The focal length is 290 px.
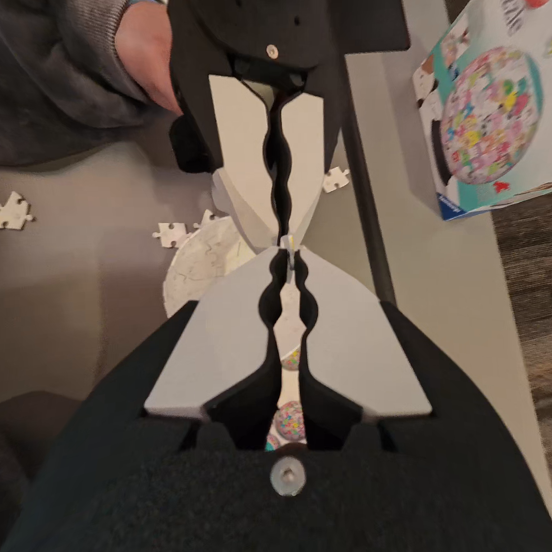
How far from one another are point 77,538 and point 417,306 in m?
0.363

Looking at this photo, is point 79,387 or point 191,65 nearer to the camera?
point 191,65

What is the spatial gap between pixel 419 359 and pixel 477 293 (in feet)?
1.174

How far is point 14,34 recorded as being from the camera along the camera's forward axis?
0.194 m

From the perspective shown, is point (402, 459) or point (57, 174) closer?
point (402, 459)

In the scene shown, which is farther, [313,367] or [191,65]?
[191,65]

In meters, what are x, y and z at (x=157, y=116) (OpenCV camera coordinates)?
(-0.127, -0.173, 0.321)

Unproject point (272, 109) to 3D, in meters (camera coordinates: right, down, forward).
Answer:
(-0.002, -0.097, 0.170)

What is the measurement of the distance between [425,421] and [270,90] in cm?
17.6

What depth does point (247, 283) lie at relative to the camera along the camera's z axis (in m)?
0.102

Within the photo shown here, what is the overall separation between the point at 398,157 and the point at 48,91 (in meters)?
0.348

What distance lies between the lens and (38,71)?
21.4 centimetres

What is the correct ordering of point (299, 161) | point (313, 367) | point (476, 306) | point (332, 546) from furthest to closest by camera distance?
point (476, 306)
point (299, 161)
point (313, 367)
point (332, 546)

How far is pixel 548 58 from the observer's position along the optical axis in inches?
8.29

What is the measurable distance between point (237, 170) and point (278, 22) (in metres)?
0.075

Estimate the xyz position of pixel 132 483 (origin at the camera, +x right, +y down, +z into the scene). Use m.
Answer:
(-0.023, 0.034, 0.049)

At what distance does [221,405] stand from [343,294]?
0.052 meters

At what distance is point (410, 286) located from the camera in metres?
0.345

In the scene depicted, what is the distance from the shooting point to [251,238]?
0.153 m

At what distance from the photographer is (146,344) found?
80 mm

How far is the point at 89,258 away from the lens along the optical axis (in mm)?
306

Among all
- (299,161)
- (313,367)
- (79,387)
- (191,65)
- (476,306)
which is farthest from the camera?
(476,306)

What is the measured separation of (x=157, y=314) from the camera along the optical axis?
31.0 centimetres
